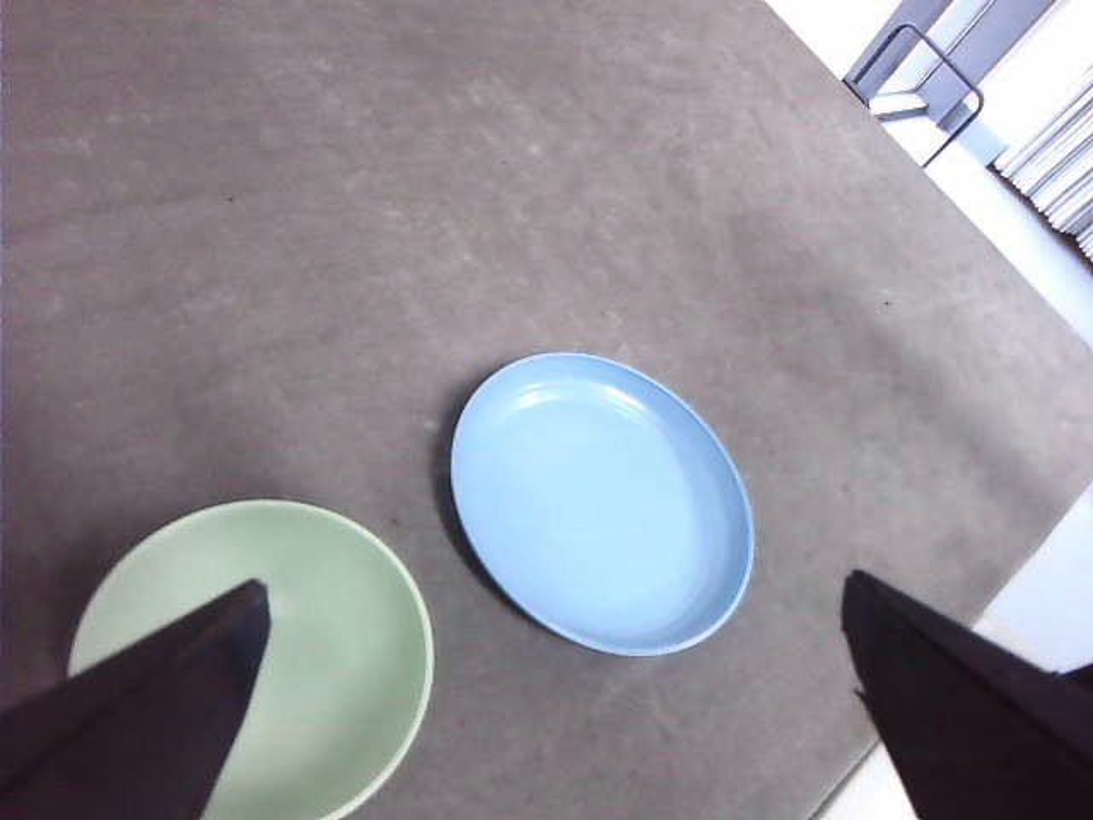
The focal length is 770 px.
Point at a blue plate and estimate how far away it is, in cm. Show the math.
Position in the image: (602, 499)
Edges: (482, 384), (720, 622)
Size in the image = √((720 − 482)² + (622 − 384)²) = 337 px
Physical size ≈ 19.9 cm
Distance = focal length × physical size ÷ size in the image = 770 × 19.9 ÷ 337 = 45.5 cm
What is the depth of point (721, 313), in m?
0.651
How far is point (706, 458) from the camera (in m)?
0.524
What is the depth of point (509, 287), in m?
0.565
